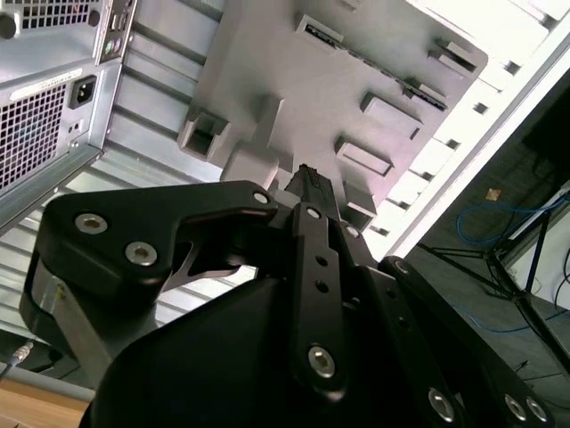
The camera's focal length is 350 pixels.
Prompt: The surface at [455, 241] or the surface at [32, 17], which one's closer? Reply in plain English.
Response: Of the two, the surface at [32, 17] and the surface at [455, 241], the one nearest the camera is the surface at [32, 17].

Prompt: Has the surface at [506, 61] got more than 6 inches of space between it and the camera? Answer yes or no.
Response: Yes

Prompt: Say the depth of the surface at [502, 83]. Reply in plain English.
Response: In this image, the depth of the surface at [502, 83] is roughly 12 inches.

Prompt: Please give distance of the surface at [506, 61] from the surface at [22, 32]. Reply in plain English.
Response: A straight line from the surface at [506, 61] to the surface at [22, 32] would be 14 inches long.

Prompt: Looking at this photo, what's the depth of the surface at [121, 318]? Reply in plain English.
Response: From the viewpoint of this photo, the surface at [121, 318] is 3 inches away.

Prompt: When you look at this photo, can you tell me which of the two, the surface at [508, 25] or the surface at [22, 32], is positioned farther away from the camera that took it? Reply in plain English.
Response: From the camera's viewpoint, the farther of the surface at [508, 25] and the surface at [22, 32] is the surface at [508, 25].

